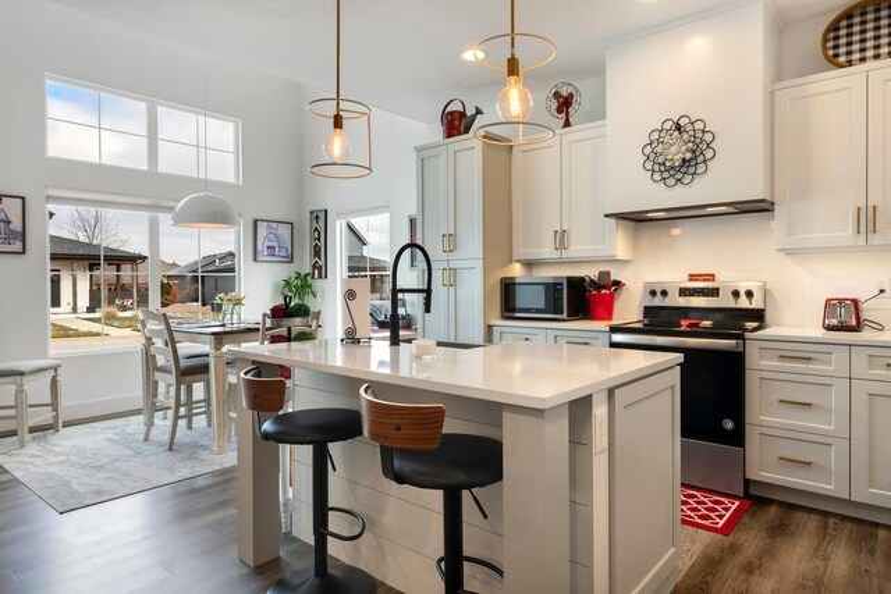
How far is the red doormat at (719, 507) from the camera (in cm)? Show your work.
Edge pixels: (680, 490), (750, 504)
True size ≈ 36.8 cm
Size in pixels = √((750 − 680)² + (504 − 490)²) = 71 px
Focal length ≈ 570 px
Distance = focal length × true size / size in pixels = 570 × 36.8 / 71 = 295.4 cm
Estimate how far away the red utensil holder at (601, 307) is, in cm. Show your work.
Edge pixels: (601, 289), (601, 321)
True size ≈ 22.7 cm
Size in pixels = 321 − 289 = 32 px
Distance = focal length × true size / size in pixels = 570 × 22.7 / 32 = 404.3 cm
